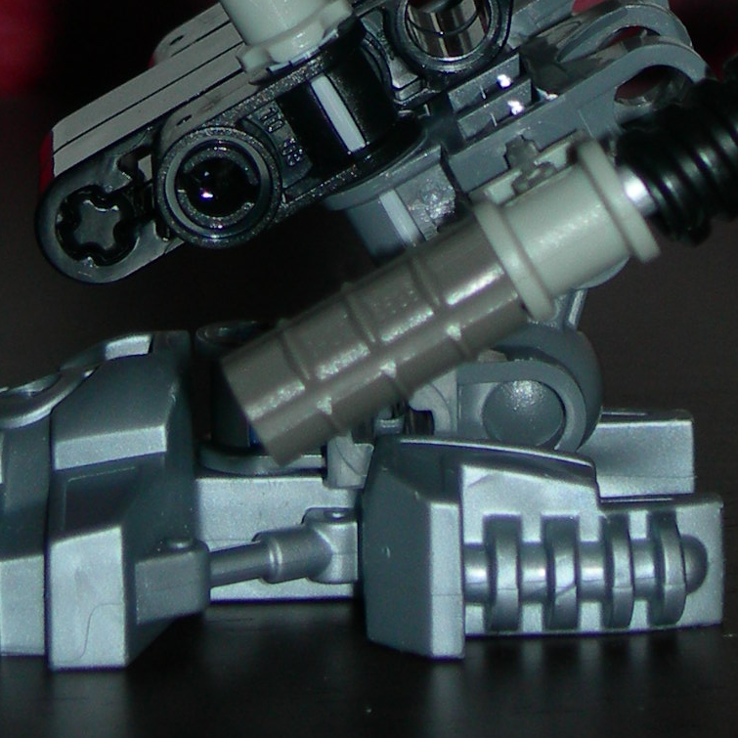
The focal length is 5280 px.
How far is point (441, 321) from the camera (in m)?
0.28
